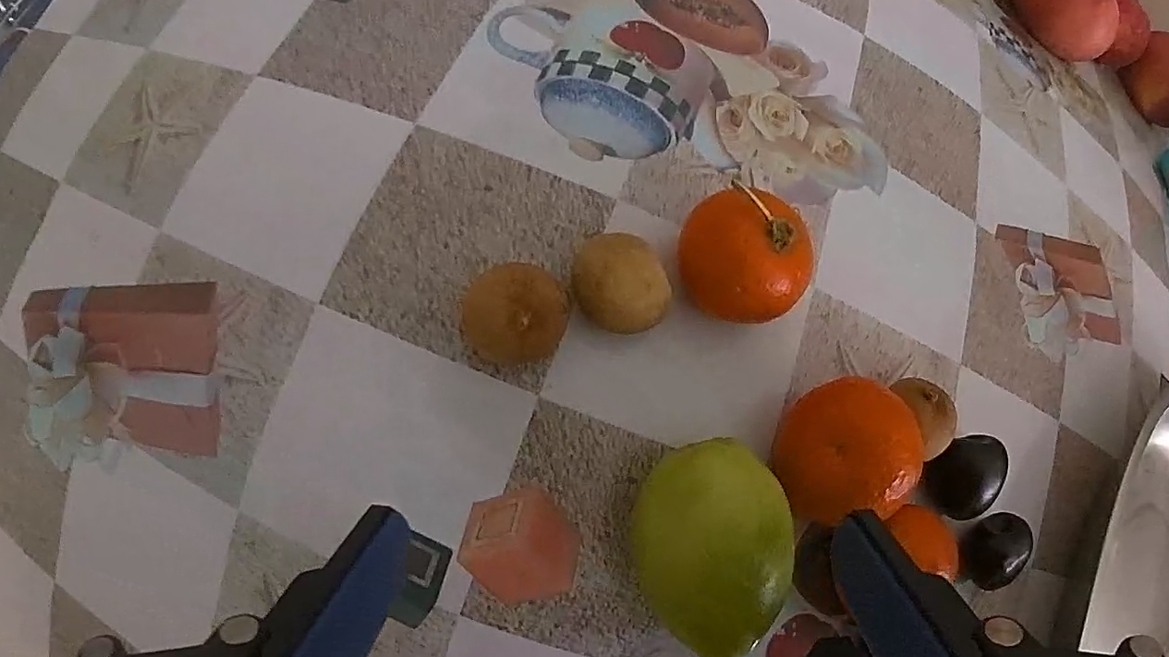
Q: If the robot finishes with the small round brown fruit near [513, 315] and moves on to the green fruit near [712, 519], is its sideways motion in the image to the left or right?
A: Right.
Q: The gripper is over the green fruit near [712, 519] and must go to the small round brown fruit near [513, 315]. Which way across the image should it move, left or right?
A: Left.
